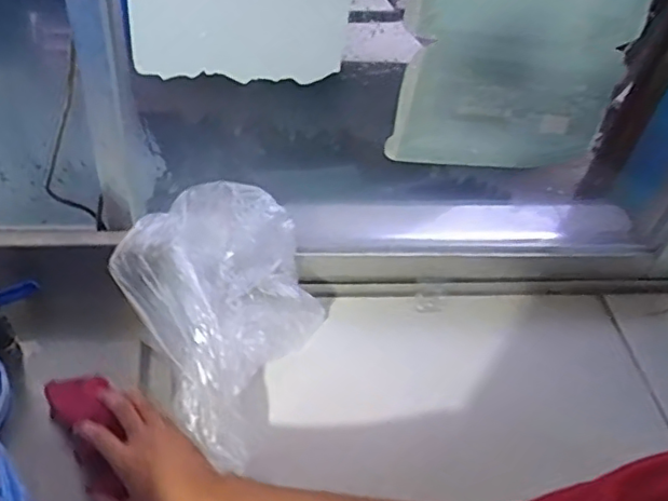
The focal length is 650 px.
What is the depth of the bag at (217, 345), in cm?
72.8
